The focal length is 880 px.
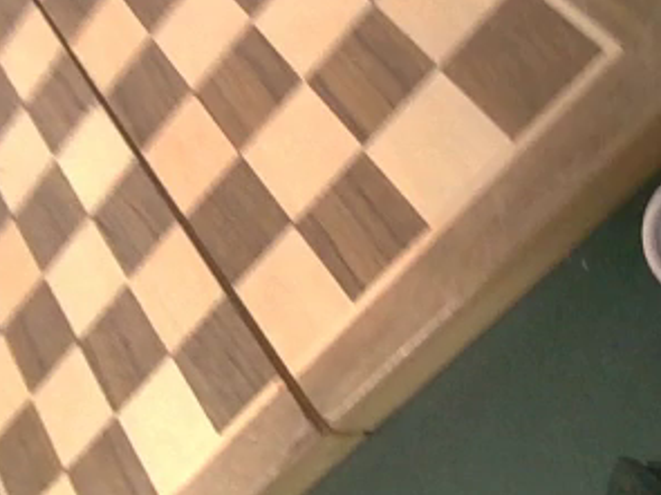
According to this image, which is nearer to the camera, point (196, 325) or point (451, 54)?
point (451, 54)

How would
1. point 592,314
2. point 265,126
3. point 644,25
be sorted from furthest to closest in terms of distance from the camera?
1. point 265,126
2. point 592,314
3. point 644,25

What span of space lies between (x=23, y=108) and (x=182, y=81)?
0.081 meters

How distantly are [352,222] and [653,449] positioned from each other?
0.302ft

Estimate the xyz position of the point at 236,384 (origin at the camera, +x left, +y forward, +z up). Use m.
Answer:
(0.028, 0.255, -0.039)

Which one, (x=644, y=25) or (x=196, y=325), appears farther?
(x=196, y=325)

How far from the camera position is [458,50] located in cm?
23.2

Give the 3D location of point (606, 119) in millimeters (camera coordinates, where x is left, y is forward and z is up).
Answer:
(-64, 210, 30)

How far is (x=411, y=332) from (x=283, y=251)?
4.6cm

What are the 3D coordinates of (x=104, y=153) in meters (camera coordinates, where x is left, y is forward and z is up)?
(0.078, 0.296, 0.033)

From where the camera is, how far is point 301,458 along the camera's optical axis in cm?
24.2

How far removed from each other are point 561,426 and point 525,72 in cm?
9.0

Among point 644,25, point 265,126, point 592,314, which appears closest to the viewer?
point 644,25

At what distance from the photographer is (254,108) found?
0.867 feet

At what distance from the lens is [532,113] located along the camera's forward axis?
220mm

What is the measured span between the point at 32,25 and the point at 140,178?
9.2 cm

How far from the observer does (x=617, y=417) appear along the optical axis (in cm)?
22.5

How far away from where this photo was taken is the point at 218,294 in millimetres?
262

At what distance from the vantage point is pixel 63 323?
0.296m

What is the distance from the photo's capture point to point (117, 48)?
11.79 inches

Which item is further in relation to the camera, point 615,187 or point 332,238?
point 332,238

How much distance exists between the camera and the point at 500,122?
0.734 feet
